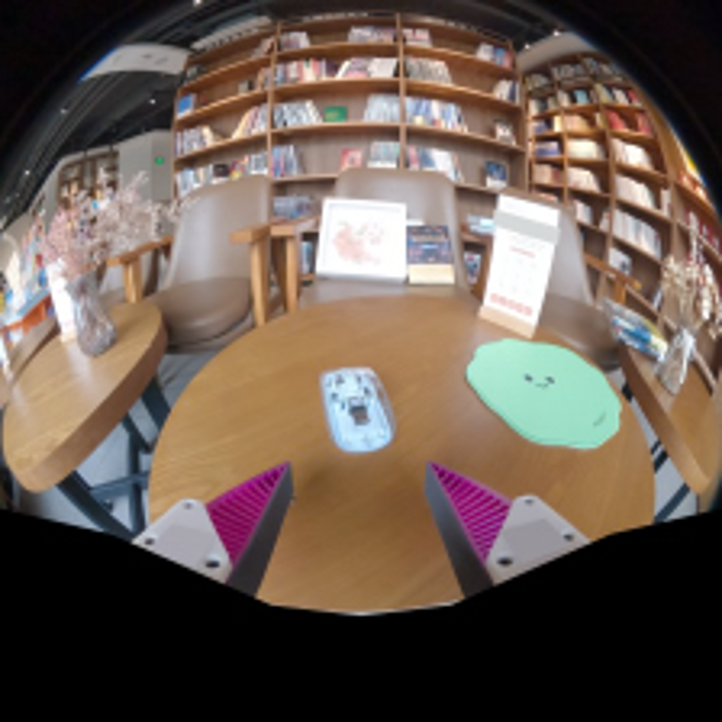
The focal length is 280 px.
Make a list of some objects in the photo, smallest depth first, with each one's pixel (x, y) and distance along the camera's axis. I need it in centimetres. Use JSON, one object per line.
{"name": "green mouse pad", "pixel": [549, 394], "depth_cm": 29.3}
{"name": "white sign stand", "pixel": [526, 233], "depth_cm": 35.2}
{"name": "brown leather chair", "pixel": [568, 311], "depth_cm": 79.7}
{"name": "brown leather chair", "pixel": [204, 294], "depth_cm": 82.4}
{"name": "dark blue book", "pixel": [430, 253], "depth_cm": 88.2}
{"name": "brown leather chair", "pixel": [430, 198], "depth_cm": 89.9}
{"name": "white picture frame", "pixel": [365, 240], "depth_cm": 89.9}
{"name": "dark blue book", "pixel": [497, 175], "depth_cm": 152.2}

